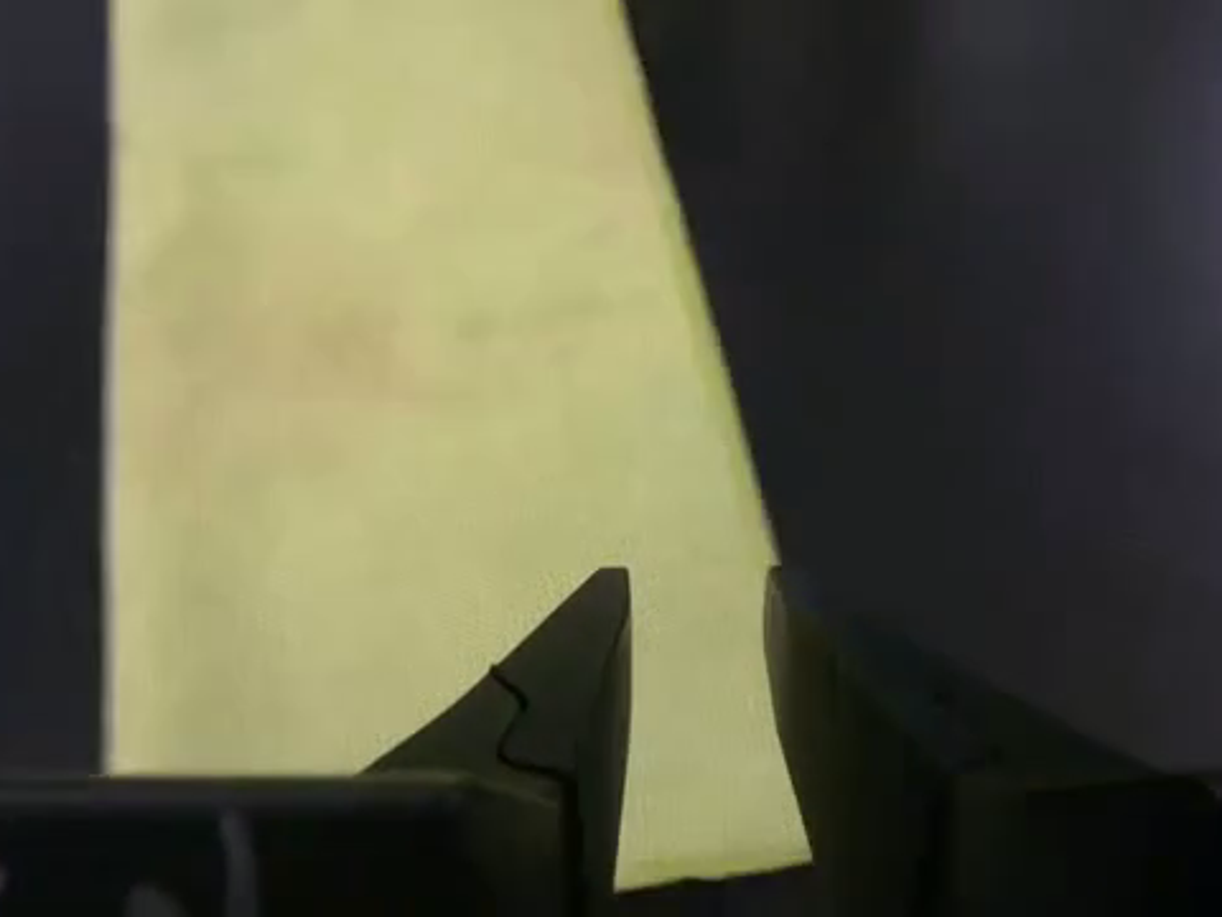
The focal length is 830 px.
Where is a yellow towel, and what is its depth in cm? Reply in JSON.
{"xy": [423, 424], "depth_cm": 21.0}
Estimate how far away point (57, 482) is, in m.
0.20
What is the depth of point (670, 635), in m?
0.19
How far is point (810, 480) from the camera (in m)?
0.21
